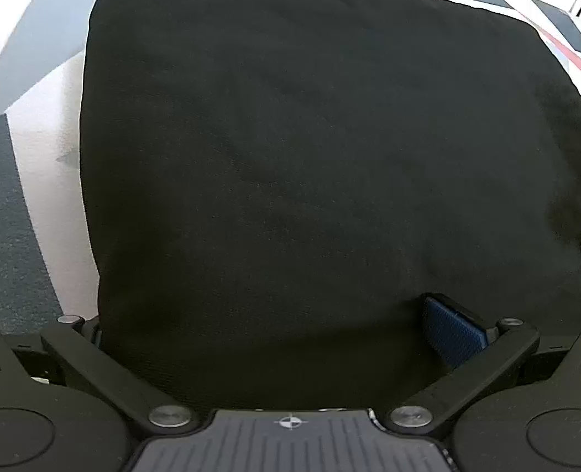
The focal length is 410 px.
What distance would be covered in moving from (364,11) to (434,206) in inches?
4.19

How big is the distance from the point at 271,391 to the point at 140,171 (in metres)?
0.08

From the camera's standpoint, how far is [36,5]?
22.1cm

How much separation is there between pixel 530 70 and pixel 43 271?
30.3 cm

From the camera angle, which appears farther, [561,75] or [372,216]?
[561,75]

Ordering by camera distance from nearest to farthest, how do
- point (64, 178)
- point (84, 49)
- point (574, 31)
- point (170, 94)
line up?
1. point (170, 94)
2. point (64, 178)
3. point (84, 49)
4. point (574, 31)

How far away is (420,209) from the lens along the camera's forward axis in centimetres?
16.0

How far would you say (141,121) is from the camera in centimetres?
13.4

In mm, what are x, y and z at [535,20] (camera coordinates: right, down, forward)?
(313, -268, 406)

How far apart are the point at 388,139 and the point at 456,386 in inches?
4.58

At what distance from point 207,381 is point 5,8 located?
292 mm

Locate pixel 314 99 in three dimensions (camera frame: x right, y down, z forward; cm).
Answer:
(0.9, -5.3, 15.6)

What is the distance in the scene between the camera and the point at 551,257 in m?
0.18

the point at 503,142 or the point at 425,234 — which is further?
the point at 503,142

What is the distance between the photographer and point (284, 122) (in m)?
0.15

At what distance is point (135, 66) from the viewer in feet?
0.46

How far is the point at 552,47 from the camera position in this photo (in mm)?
382

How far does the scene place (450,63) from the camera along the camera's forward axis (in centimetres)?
19.6

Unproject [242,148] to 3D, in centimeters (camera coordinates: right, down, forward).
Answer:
(-1.6, -3.0, 14.0)

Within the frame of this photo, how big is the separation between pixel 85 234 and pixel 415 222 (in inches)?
5.38

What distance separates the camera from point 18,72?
0.631ft

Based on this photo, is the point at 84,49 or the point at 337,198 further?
the point at 84,49

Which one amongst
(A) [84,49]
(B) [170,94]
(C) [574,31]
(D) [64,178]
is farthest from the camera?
(C) [574,31]
